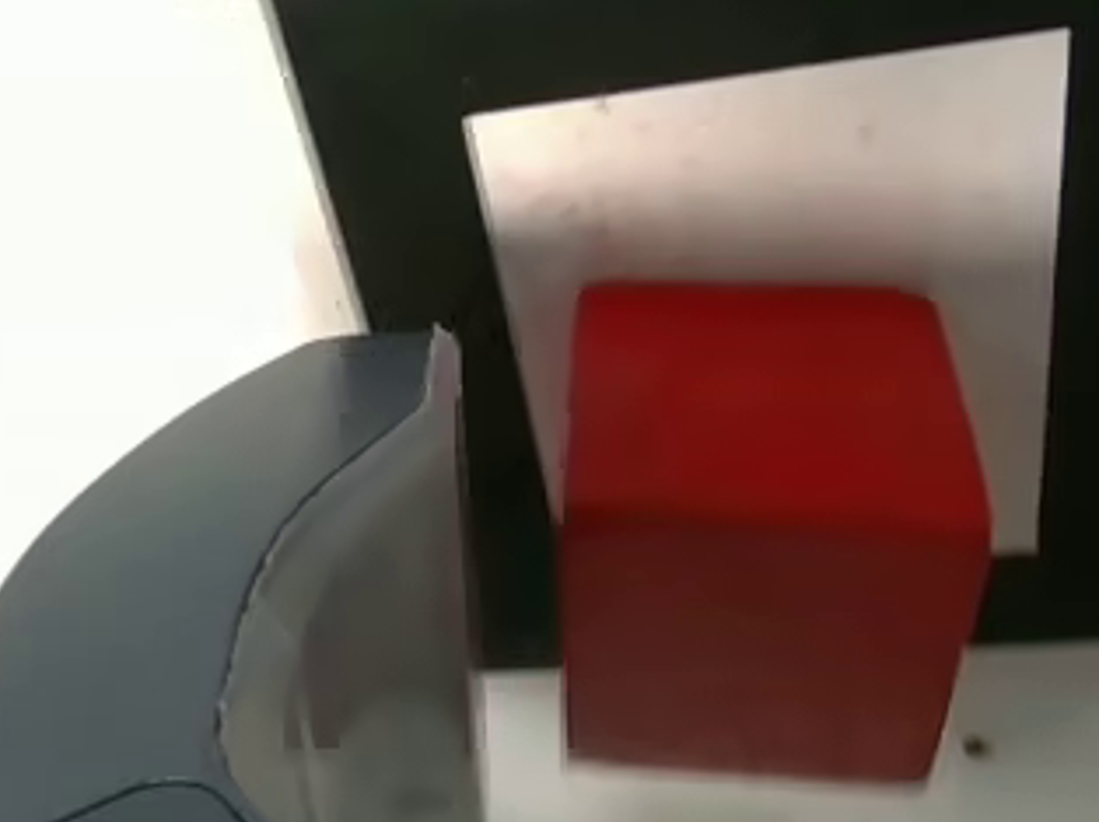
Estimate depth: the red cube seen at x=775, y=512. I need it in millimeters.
127

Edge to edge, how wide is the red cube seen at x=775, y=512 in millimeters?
39

